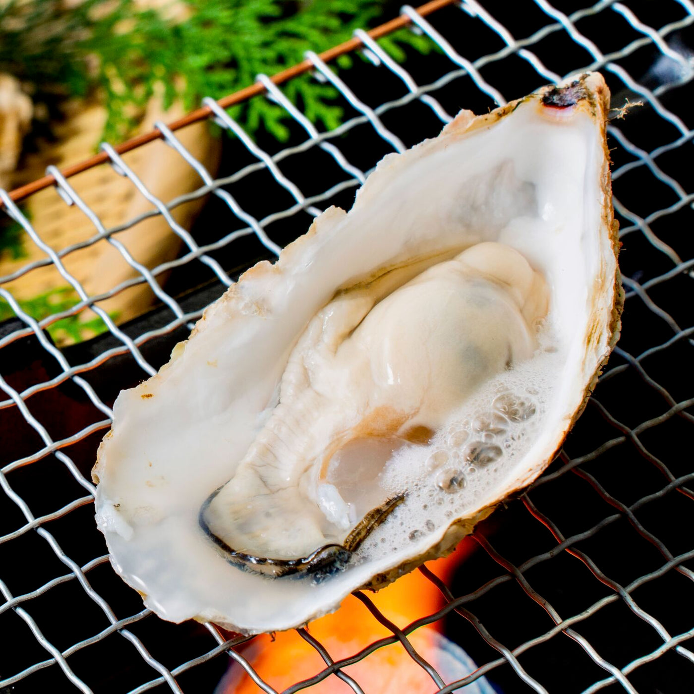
<question>Work out how long the oyster shell is.
a) 294 mm b) 182 mm c) 474 mm d) 113 mm</question>
<answer>d</answer>
<question>How broad is the oyster shell?
a) 157 mm b) 36 mm c) 58 mm d) 96 mm</question>
<answer>c</answer>
